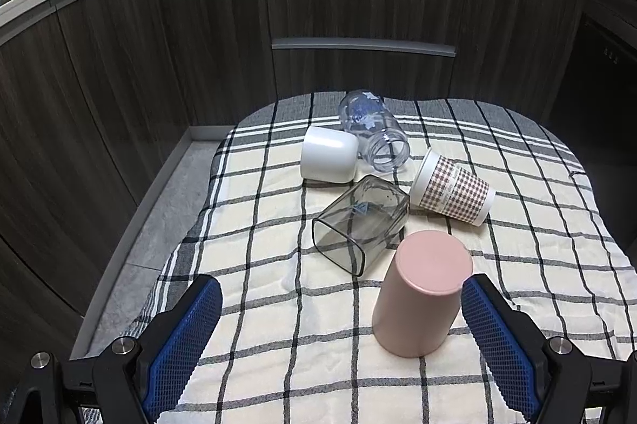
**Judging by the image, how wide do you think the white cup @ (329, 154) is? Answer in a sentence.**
A grasp on the white cup @ (329, 154) requires a jaw opening of about 6.8cm.

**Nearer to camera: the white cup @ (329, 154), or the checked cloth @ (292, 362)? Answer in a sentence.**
In the comparison between the white cup @ (329, 154) and the checked cloth @ (292, 362), the closer to the camera is the checked cloth.

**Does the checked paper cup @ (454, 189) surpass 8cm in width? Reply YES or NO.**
NO

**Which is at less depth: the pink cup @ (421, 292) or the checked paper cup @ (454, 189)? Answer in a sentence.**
Between the pink cup @ (421, 292) and the checked paper cup @ (454, 189), the one that comes first in depth is the pink cup.

